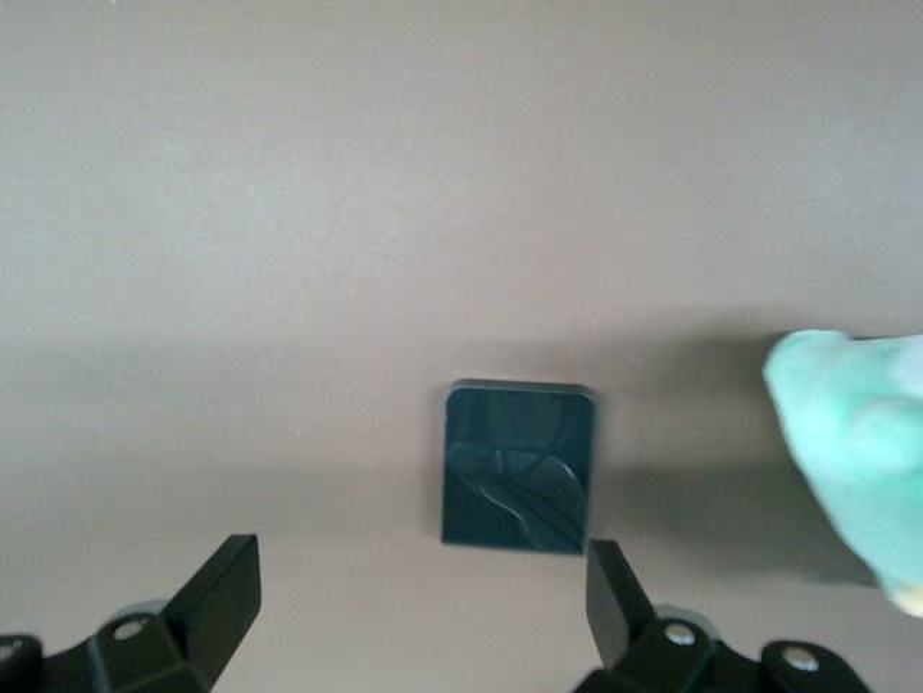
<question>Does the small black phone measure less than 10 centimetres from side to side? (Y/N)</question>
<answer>Y</answer>
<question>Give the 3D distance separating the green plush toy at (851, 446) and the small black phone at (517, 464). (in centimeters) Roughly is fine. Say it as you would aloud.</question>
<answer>fourteen centimetres</answer>
